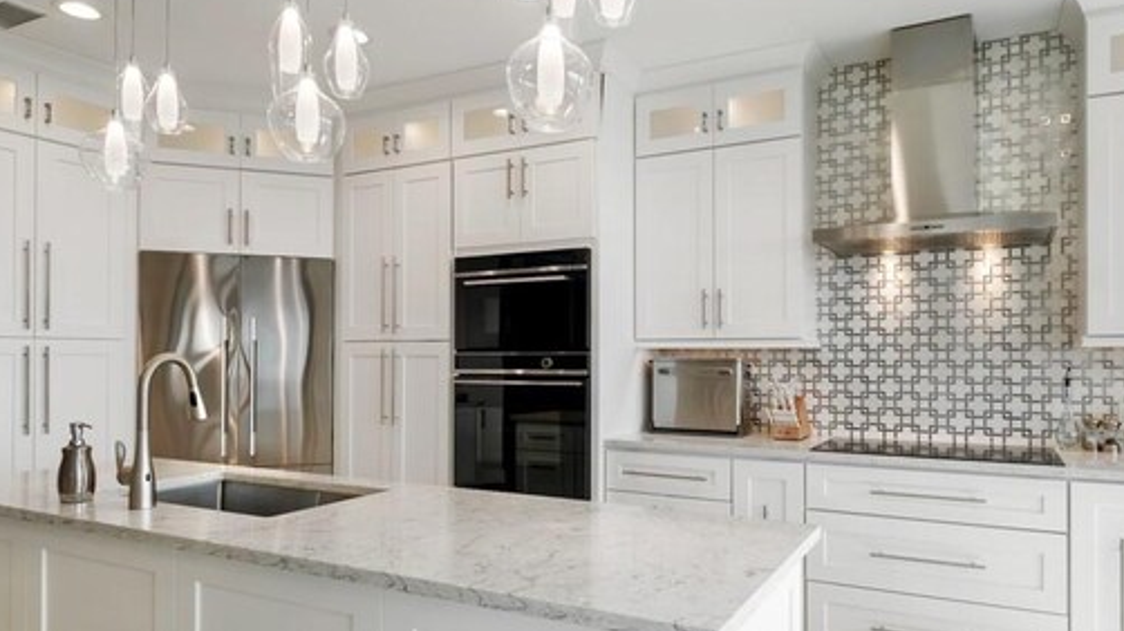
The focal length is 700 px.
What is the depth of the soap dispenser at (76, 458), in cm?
175.5
